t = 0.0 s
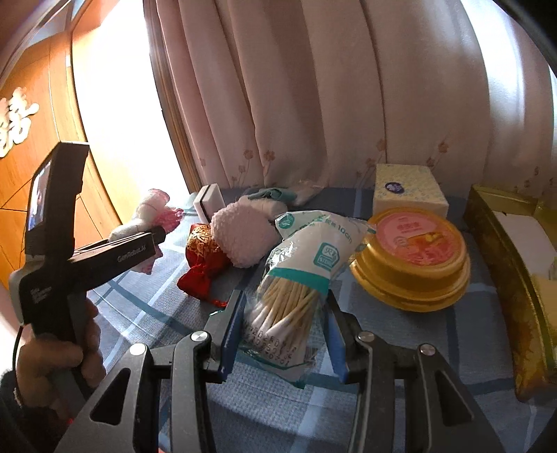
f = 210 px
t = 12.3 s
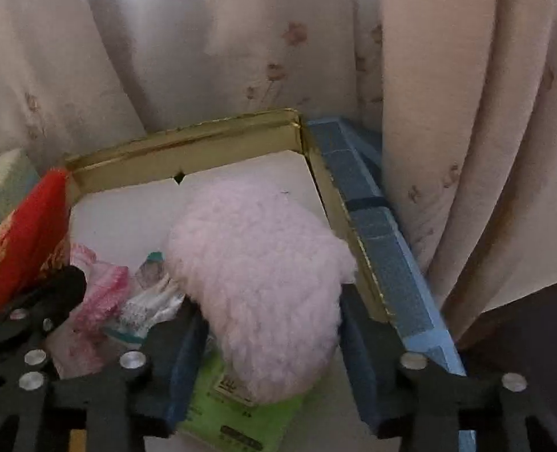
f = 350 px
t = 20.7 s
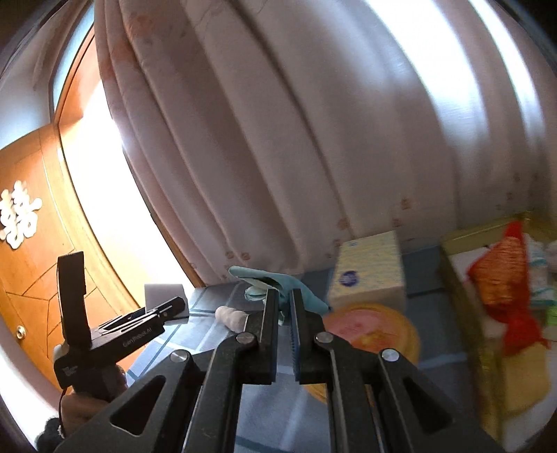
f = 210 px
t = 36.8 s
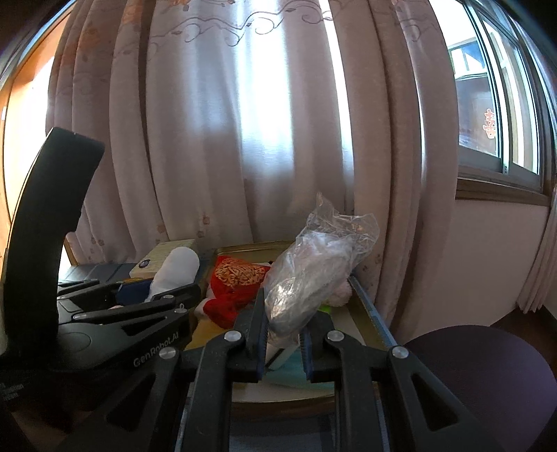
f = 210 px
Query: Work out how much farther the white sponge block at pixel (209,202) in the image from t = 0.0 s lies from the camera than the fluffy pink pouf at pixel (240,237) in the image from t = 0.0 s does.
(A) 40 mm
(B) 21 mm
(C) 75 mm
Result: C
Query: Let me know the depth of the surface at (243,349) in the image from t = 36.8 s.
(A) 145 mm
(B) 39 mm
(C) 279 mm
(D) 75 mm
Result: D
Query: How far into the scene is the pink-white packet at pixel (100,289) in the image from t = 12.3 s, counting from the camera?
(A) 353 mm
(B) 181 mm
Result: B
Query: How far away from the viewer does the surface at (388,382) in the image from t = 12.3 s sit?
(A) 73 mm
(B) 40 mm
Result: A
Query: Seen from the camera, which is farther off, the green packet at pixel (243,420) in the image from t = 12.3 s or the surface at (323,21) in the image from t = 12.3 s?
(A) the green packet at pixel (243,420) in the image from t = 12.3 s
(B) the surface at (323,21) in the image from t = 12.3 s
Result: B
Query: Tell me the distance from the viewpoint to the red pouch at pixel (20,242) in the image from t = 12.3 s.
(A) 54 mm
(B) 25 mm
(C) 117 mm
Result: C
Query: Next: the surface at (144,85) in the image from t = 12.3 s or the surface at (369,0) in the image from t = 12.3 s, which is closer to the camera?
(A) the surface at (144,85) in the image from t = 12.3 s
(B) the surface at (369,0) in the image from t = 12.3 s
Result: B
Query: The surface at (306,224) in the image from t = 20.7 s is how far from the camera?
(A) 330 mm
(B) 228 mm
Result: A
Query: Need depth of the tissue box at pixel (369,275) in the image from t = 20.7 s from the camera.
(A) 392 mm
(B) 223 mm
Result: B
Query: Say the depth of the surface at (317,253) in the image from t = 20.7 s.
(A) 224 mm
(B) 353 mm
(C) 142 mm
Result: B
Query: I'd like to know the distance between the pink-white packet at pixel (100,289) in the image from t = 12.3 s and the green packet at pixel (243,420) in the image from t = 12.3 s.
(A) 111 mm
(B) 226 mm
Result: A
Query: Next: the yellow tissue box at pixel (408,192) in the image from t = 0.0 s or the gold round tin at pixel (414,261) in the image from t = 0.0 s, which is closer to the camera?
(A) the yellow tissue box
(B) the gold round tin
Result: B
